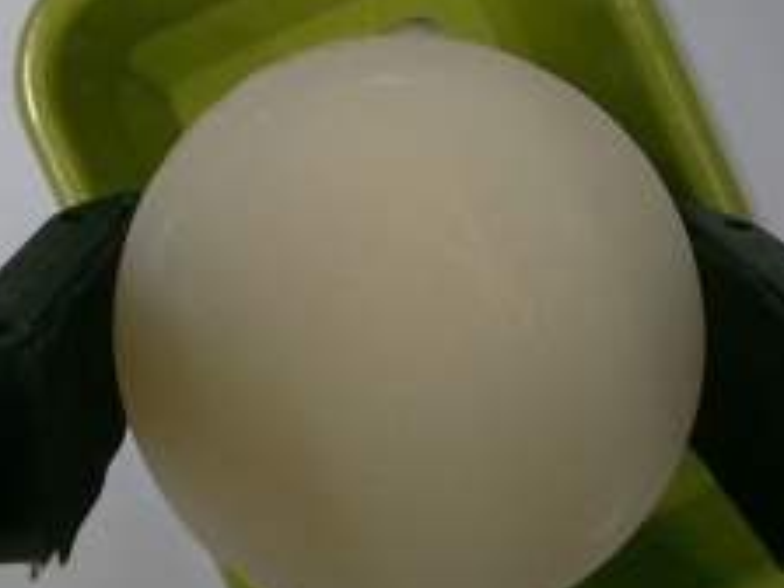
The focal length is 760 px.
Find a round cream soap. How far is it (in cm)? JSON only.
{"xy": [414, 330], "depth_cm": 7.0}
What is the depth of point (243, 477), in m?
0.07
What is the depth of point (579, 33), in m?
0.12
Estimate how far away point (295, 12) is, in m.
0.14
